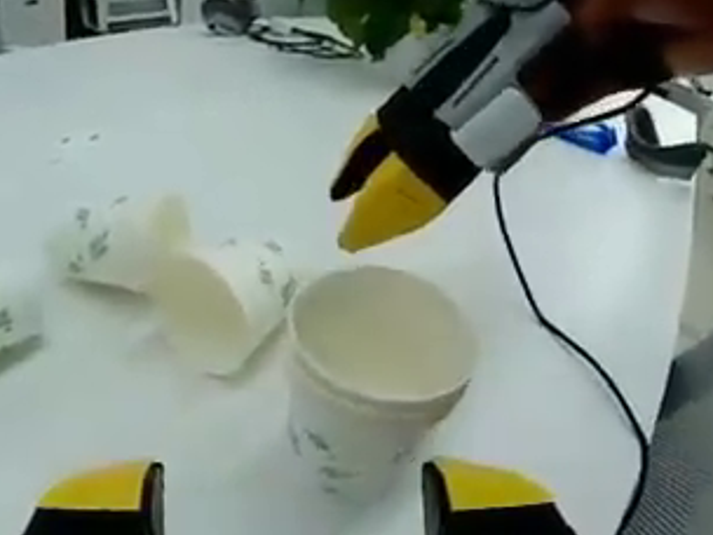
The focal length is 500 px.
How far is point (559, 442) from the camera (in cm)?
25.0
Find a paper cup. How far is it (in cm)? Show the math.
Position in the image: (116, 245)
Opposite edges: (117, 200), (122, 287)
Size in pixels = √((122 − 117)² + (287 − 200)²) = 87 px
Physical size ≈ 5.5 cm
Distance from the camera = focal length × physical size ÷ size in pixels = 500 × 5.5 ÷ 87 = 31.6 cm
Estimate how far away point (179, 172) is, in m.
0.487
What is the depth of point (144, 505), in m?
0.084
